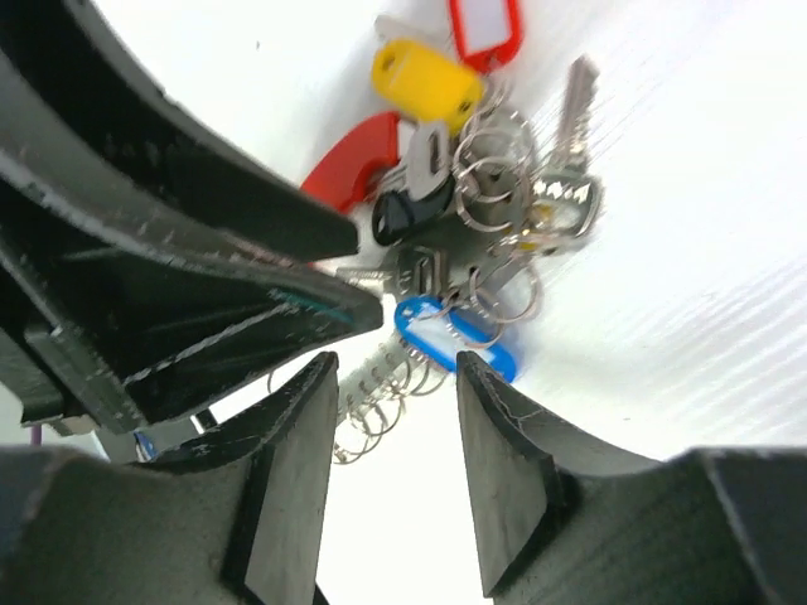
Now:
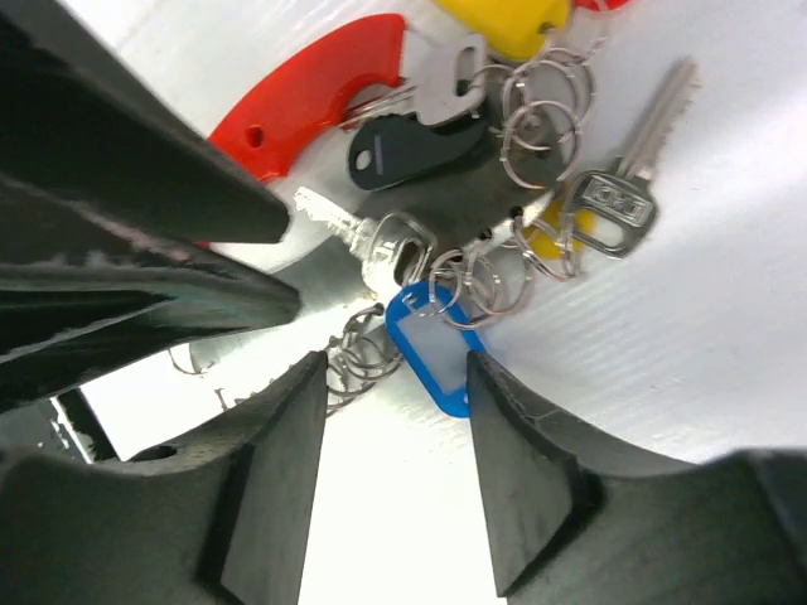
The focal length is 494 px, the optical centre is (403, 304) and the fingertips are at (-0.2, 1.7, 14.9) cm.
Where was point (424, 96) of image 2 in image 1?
[411, 175]
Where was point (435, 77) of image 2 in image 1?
[416, 160]
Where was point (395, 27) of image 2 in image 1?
[387, 122]
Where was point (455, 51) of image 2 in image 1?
[427, 136]
